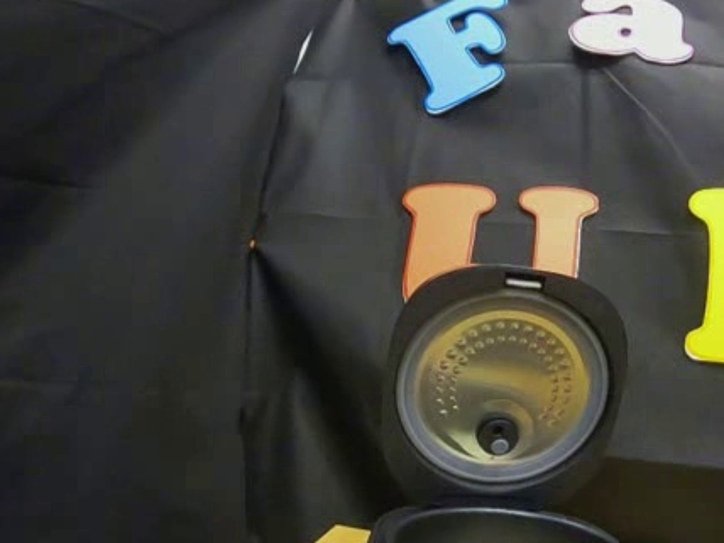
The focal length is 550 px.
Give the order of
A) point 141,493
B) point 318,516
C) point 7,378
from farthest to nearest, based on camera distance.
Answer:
point 318,516, point 141,493, point 7,378

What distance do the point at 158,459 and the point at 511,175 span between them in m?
0.788

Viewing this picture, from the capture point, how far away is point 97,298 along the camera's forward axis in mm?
783

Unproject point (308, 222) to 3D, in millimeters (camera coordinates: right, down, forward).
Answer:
(-95, -102, 957)

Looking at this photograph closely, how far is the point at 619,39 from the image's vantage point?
810 millimetres

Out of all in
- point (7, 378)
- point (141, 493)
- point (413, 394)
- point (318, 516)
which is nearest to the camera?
point (413, 394)

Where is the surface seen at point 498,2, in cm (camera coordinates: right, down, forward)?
(24.5, -65.0, 95.3)

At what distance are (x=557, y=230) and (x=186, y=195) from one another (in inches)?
24.43

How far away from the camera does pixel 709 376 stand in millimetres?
619

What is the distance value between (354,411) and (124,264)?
472 millimetres

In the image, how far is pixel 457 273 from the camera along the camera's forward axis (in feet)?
1.411

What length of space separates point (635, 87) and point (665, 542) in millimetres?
837

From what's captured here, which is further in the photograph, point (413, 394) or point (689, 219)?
point (689, 219)

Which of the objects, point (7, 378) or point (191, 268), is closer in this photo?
point (7, 378)

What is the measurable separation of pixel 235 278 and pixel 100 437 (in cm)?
39.2

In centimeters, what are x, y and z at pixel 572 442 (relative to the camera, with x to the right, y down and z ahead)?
(18.9, 16.9, 43.0)

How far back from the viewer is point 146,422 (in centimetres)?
79.5

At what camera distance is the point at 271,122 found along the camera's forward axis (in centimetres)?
105.7

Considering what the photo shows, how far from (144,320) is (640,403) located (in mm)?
778

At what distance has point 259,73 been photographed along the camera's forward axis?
1048mm

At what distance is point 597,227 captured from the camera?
761 millimetres

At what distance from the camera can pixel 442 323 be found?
0.443 metres

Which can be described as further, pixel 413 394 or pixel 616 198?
pixel 616 198
